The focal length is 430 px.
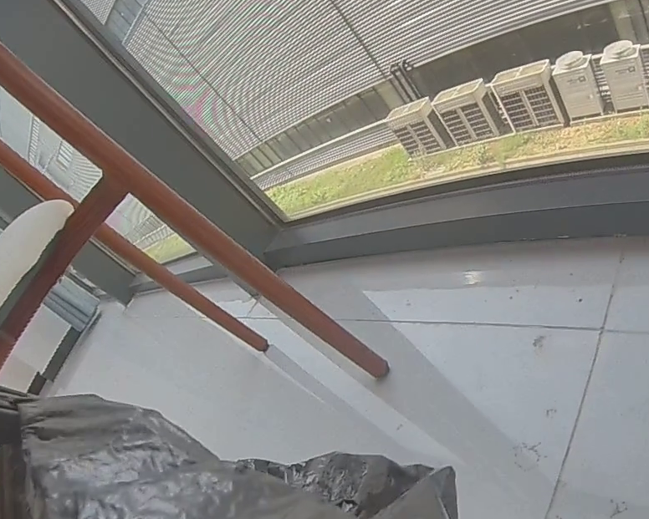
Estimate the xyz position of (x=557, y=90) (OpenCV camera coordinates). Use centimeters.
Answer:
(26.4, -21.9, 47.5)

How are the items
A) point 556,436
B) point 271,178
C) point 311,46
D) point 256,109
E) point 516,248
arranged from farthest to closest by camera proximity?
point 271,178, point 256,109, point 311,46, point 516,248, point 556,436

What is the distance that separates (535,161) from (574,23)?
0.20m

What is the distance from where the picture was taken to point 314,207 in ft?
3.16

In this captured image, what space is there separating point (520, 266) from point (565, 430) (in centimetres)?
24.7

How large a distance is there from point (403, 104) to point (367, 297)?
304mm

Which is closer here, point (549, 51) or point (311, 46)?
point (549, 51)

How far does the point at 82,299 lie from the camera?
8.840ft

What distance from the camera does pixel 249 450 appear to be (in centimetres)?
67.2

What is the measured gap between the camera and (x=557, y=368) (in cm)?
38.7

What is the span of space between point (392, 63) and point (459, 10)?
0.13 metres

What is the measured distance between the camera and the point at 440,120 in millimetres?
620

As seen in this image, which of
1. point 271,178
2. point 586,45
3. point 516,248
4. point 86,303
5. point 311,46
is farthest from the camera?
point 86,303

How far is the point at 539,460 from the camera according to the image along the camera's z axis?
0.33 meters

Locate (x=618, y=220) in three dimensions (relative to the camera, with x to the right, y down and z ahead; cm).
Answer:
(33.1, -6.2, 43.2)

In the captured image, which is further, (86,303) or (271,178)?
(86,303)

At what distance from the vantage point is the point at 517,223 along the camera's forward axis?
53.8 cm

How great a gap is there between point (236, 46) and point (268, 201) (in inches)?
14.75

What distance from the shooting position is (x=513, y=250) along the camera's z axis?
1.824ft

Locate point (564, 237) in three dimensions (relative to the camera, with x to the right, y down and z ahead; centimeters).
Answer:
(29.9, -3.9, 50.4)

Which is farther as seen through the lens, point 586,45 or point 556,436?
point 586,45

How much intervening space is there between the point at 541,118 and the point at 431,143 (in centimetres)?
18.2

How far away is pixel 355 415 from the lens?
0.55m
